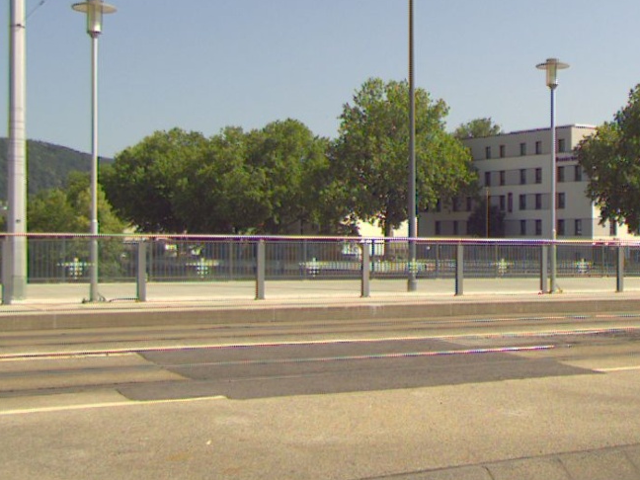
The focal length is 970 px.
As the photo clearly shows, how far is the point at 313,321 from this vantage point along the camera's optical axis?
12.8 meters

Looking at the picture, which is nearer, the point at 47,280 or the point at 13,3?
the point at 13,3

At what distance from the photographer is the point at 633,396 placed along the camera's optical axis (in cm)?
724

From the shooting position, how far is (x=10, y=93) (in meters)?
21.5

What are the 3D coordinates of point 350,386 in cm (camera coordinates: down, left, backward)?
(109, -24, -750)

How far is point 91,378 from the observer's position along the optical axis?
25.8 ft

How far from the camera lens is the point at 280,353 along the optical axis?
9.55 meters

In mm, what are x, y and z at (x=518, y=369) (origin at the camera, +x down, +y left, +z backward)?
(1106, -1766, -8542)

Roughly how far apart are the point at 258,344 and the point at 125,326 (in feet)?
8.24

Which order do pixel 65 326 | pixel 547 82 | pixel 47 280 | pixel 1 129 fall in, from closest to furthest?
pixel 65 326 → pixel 547 82 → pixel 1 129 → pixel 47 280

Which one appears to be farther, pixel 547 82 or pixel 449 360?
pixel 547 82

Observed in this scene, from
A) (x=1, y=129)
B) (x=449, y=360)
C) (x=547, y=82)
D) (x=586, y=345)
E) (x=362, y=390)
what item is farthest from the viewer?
(x=1, y=129)

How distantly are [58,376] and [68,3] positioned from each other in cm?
880

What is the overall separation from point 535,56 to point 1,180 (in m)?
11.6

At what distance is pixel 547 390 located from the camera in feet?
24.3

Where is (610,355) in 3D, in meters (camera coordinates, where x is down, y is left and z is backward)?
(1.10, -2.90, -9.51)

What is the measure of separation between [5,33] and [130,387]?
15798 millimetres

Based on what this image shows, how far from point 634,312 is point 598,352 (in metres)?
4.95

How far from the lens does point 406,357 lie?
9459 millimetres

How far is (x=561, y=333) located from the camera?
11.7m

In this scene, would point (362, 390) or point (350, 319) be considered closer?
point (362, 390)

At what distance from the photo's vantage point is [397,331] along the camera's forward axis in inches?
451

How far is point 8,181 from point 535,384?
53.4ft
